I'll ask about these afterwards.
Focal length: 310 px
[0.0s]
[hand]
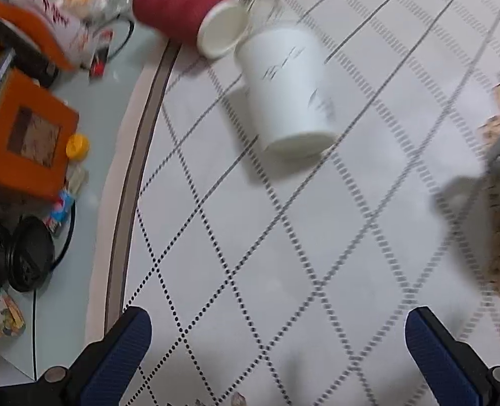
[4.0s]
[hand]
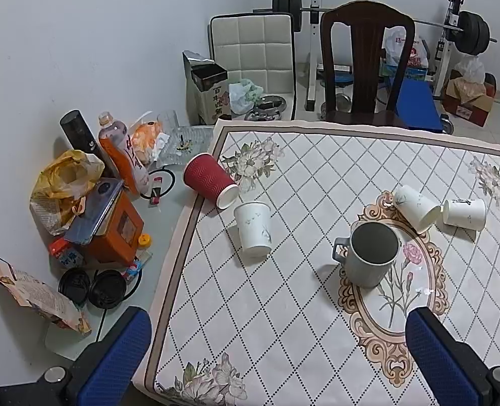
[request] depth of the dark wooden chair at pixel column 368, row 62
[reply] 118.9 centimeters.
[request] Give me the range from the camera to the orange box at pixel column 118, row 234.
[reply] 56.5 centimeters.
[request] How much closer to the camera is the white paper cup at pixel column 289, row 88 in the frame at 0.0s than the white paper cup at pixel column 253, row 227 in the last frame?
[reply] 36.5 centimeters.
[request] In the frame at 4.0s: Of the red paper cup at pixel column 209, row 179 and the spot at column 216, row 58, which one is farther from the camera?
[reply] The spot at column 216, row 58.
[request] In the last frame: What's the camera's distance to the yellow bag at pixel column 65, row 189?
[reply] 54.6 centimeters.
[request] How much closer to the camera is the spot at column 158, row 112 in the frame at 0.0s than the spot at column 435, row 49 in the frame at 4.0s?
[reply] 163.6 centimeters.
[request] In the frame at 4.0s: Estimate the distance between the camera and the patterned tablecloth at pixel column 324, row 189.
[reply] 66.9 centimeters.
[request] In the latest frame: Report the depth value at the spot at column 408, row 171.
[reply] 67.3 centimeters.
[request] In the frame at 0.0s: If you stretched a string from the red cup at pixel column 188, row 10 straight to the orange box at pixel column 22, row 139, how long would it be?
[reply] 20.6 centimeters.
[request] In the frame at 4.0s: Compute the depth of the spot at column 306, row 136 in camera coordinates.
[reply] 79.0 centimeters.
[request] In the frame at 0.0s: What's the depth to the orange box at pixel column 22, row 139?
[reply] 25.0 centimeters.
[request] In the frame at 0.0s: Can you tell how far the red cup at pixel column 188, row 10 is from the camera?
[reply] 23.9 centimeters.
